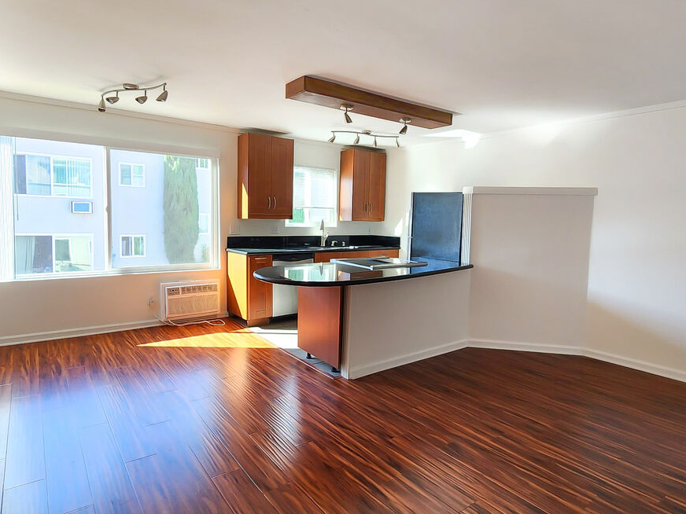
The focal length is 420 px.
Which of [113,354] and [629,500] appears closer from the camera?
[629,500]

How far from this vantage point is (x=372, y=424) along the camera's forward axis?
2.73m

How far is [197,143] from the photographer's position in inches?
201

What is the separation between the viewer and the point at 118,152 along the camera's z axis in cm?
467

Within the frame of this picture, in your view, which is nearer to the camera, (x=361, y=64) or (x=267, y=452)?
(x=267, y=452)

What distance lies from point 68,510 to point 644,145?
4821 millimetres

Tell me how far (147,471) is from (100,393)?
119 cm

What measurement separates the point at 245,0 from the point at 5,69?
2.45 meters

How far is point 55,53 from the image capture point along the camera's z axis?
9.61 ft

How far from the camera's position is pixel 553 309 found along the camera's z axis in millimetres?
4221

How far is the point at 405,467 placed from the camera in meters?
2.27

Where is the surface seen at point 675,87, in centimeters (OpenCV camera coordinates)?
(254, -130, 310)

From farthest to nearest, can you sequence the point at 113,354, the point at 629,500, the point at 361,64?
the point at 113,354
the point at 361,64
the point at 629,500

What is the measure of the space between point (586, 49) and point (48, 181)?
15.8 ft

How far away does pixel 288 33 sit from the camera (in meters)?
2.47

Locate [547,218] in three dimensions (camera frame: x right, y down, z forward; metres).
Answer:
(2.07, -0.39, 4.16)

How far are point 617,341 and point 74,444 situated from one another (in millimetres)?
4412

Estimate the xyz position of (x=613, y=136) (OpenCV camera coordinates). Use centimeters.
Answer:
(259, -115, 391)

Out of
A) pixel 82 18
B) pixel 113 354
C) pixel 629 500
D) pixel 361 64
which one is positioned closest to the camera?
pixel 629 500

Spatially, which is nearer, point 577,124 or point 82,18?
point 82,18

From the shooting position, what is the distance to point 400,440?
8.34 feet

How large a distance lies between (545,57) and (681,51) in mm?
773

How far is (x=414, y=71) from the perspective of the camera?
304cm
